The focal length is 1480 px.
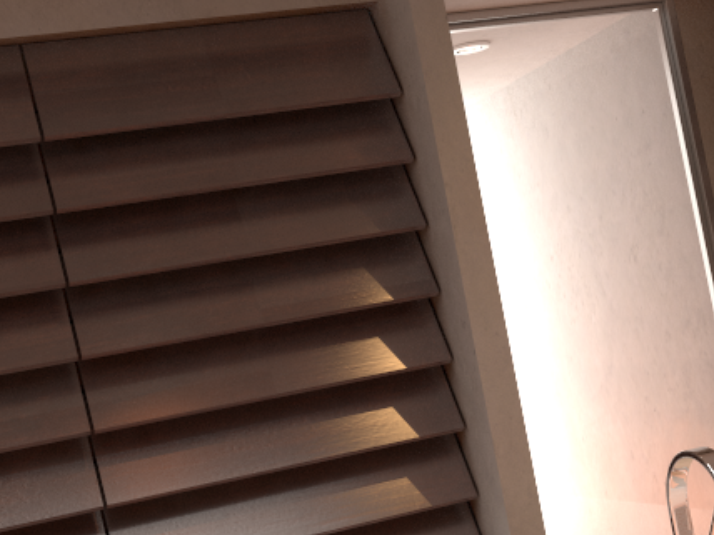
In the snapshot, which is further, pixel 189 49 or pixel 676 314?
pixel 676 314

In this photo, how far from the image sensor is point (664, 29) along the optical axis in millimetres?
4788

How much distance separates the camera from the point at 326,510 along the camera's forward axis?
13.0ft

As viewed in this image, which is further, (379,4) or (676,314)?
(676,314)

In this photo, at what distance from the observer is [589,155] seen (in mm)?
4670

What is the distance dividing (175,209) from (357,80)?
0.62 m

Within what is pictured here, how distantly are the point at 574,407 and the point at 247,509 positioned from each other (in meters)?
1.16

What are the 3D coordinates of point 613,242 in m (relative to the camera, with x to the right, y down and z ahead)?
(0.81, -0.08, 4.66)

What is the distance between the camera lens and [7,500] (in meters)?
3.76

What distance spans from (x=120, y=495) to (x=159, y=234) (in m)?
0.68

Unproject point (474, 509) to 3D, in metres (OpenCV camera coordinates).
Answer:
(0.33, 0.67, 4.14)

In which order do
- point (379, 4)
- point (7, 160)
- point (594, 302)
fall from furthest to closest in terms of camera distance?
1. point (594, 302)
2. point (379, 4)
3. point (7, 160)

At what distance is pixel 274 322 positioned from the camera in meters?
3.96

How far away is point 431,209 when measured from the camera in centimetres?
408

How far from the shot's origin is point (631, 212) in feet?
15.4

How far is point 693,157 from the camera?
4771 millimetres

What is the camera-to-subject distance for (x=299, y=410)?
403 cm

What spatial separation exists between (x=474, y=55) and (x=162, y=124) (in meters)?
1.13

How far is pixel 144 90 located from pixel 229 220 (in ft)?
1.35

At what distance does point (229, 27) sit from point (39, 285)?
0.92 metres

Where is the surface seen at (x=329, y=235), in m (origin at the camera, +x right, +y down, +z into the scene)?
(-0.07, -0.09, 4.03)

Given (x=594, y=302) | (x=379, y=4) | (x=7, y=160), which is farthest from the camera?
(x=594, y=302)
